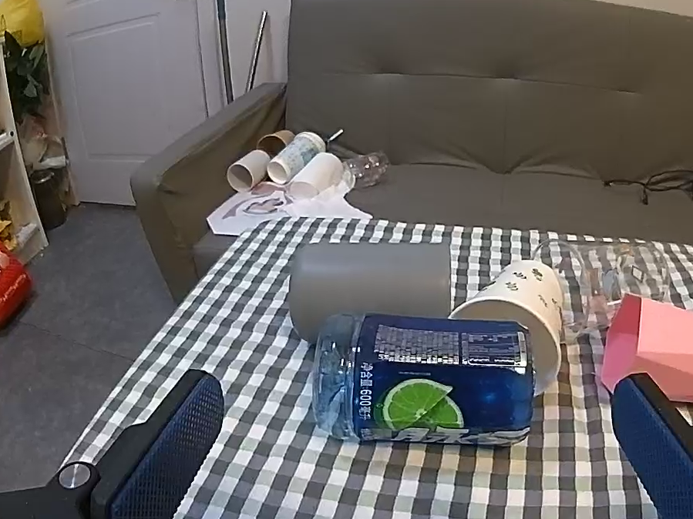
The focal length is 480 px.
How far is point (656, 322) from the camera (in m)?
0.260
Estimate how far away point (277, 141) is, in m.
1.150
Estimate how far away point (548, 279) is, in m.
0.310
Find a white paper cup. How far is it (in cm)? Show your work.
Location: (247, 170)
Edge pixels: (230, 184), (269, 157)
Span in pixels = √((269 - 230)² + (184 - 157)²) = 47 px
Physical span ≈ 11.1 cm
Distance = focal length · physical span / span in pixels = 480 · 11.1 / 47 = 113.4 cm
